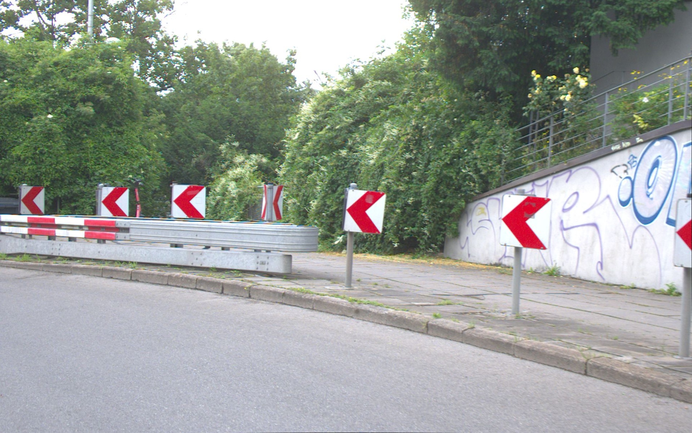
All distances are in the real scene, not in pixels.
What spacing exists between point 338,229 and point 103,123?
41.9ft

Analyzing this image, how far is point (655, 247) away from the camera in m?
15.6

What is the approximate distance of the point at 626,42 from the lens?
18512 millimetres

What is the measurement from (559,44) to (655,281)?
5793 millimetres

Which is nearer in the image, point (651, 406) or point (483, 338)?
point (651, 406)

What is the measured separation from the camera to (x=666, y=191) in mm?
15622

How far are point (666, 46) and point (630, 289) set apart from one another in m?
5.54

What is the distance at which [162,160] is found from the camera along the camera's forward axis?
35.2m

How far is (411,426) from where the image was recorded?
784 centimetres

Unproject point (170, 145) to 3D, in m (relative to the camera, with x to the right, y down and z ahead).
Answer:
(-5.30, -2.01, 37.77)

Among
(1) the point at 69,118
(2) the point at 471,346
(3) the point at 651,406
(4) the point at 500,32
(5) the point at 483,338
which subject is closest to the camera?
(3) the point at 651,406

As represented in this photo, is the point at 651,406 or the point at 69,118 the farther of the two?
the point at 69,118

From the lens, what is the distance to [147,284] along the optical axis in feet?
55.6

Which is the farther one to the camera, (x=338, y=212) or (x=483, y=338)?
(x=338, y=212)

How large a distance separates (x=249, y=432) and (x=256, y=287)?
749cm

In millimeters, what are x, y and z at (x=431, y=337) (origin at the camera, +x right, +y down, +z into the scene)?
(832, 1176, 11654)

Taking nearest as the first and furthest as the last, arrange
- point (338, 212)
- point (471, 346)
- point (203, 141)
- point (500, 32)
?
point (471, 346) < point (500, 32) < point (338, 212) < point (203, 141)

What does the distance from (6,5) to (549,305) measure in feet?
109

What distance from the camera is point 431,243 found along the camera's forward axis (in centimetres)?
2103

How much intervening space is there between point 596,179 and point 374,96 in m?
7.01

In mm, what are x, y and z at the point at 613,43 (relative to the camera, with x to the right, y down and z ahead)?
(4480, -2766, 20474)

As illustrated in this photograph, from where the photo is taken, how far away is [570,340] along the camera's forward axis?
11.4 meters

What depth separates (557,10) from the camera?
19.0 metres
